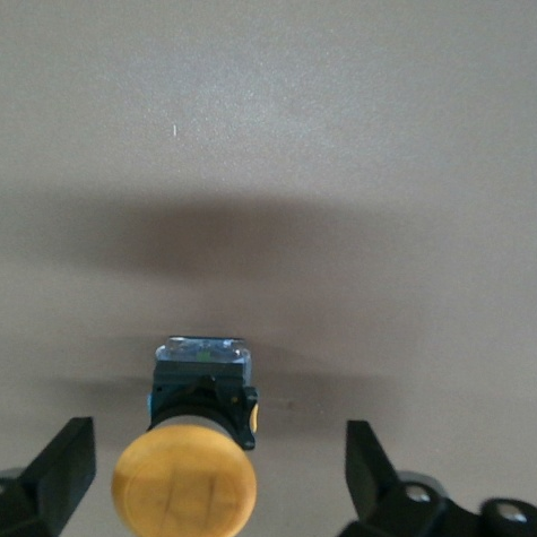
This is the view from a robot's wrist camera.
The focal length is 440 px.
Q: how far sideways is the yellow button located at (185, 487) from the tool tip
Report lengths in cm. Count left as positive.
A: +0.7
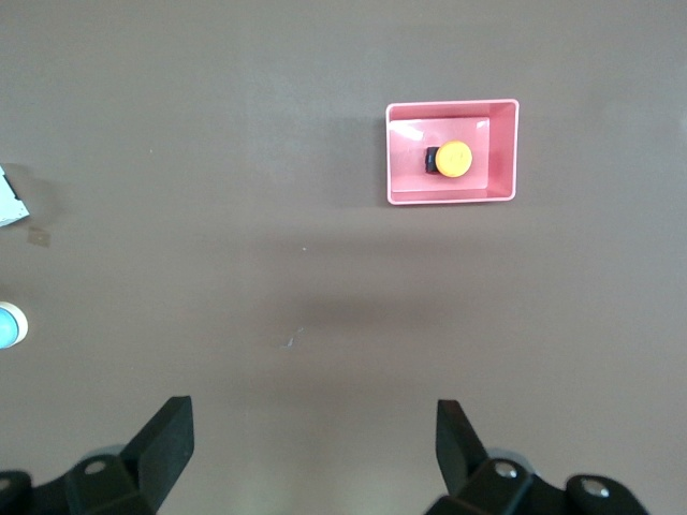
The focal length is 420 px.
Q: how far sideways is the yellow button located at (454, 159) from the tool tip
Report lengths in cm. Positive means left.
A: -13.1
